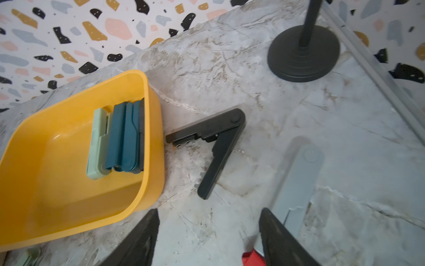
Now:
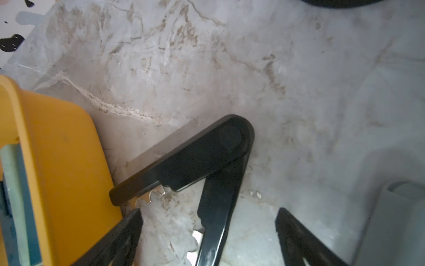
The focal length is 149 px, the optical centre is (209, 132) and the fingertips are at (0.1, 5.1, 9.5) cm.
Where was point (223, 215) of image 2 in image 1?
[223, 153]
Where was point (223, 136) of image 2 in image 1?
[232, 115]
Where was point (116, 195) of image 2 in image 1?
[169, 138]
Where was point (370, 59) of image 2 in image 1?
[297, 102]
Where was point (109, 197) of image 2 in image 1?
[165, 139]
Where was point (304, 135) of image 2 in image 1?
[268, 127]
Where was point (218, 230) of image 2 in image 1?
[220, 160]
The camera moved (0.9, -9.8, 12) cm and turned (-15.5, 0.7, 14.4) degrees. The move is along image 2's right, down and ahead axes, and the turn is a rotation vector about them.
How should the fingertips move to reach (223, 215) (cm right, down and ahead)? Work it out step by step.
Same point in image 1: (223, 153)
Lens distortion: small
With the camera's turn undone = (223, 153) rotated by (15.5, -0.7, -14.4) degrees = (221, 109)
Disparity in y = 109 - 215 = -106 px
Pixels from centre = 109 - 132 = -23 px
Depth = (focal length · move down - pixels from centre · move ahead) / disparity = (149 · (-9.8) - (-23) · 12) / (-106) = (-1460.2 - (-276)) / (-106) = -1184.2 / (-106) = 11.2 cm
Right of the camera ≈ 1.0 cm
Down from the camera ≈ 5.9 cm
Offset = (right, down, depth) - fingertips = (1.0, 5.9, 11.2) - (0.1, 5.1, 9.5) = (0.9, 0.8, 1.7) cm
Is that point where the fingertips would close? maybe
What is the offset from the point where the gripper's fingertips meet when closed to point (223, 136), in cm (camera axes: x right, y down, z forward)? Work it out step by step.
Same point in image 1: (232, 115)
Lens distortion: small
With the camera's turn undone = (232, 115) rotated by (15.5, -0.7, -14.4) degrees = (221, 67)
Disparity in y = 67 - 136 = -69 px
Pixels from centre = 67 - 132 = -65 px
Depth = (focal length · move down - pixels from centre · move ahead) / disparity = (149 · (-9.8) - (-65) · 12) / (-69) = (-1460.2 - (-780)) / (-69) = -680.2 / (-69) = 9.9 cm
Right of the camera = (x - centre x) · depth / focal length = (223 - 209) · 9.9 / 149 = 0.9 cm
Down from the camera = (y - centre y) · depth / focal length = (136 - 132) · 9.9 / 149 = 0.3 cm
Offset = (right, down, depth) - fingertips = (0.9, 0.3, 9.9) - (0.1, 5.1, 9.5) = (0.8, -4.8, 0.4) cm
Is that point where the fingertips would close? no
